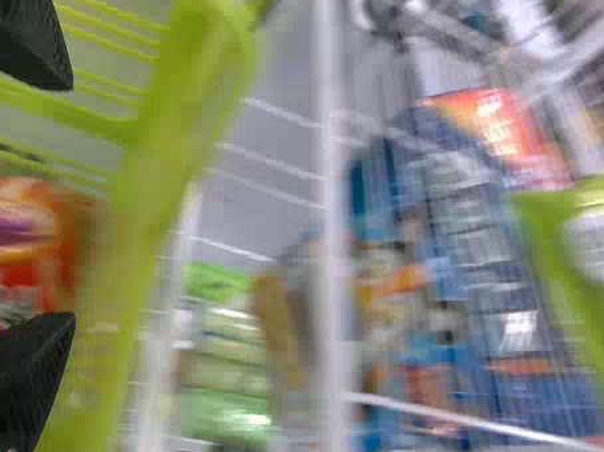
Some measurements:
### How far into the scene is point (508, 7), counting from the camera?
198.3 centimeters.

### Does point (482, 388) sit beyond the 70 centimeters mark from the camera? Yes or no?
No.

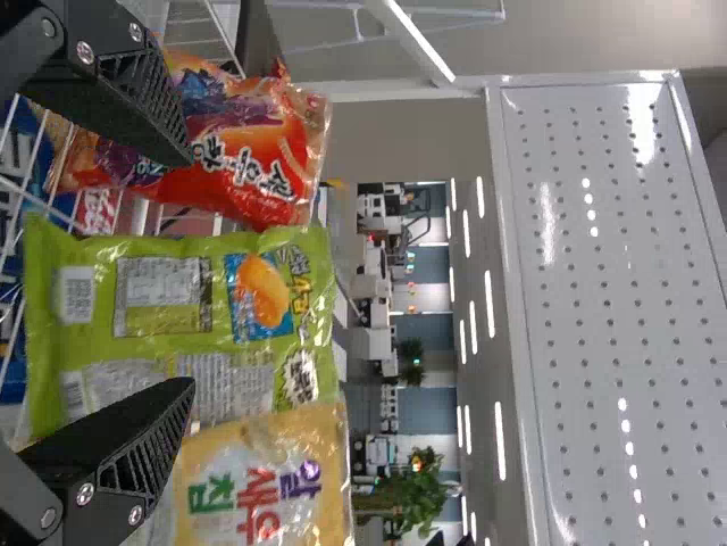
### How far into the scene is point (535, 507), counting from the camera?
32.0 centimeters.

### Does point (389, 497) sit beyond the 500 centimeters mark from the camera? Yes or no?
Yes.

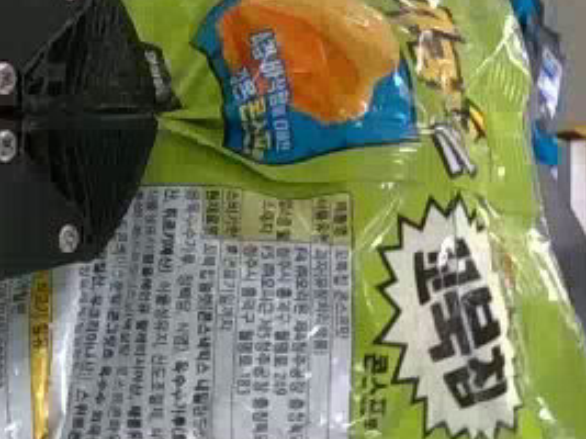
### How far into the scene is point (20, 198), counting from the camera?
13.7 centimeters.

### Does point (25, 163) sit beyond the 30 centimeters mark from the camera? Yes or no?
No.

